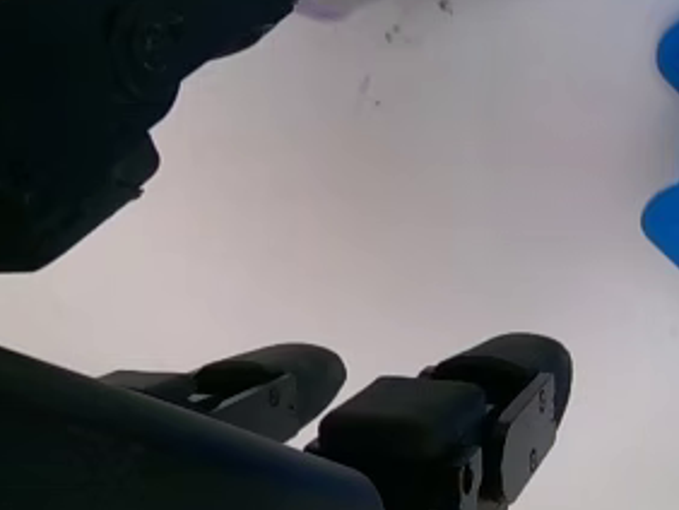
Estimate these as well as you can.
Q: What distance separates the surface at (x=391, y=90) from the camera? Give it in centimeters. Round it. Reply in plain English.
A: It's about 31cm away.
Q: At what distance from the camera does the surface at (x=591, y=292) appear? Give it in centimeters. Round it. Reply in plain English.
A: About 35cm.
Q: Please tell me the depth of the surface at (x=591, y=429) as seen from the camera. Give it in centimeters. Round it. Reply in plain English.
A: 41cm, roughly.
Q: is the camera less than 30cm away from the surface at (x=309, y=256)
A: no
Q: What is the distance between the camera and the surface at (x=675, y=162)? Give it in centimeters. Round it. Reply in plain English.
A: Somewhere near 30cm.
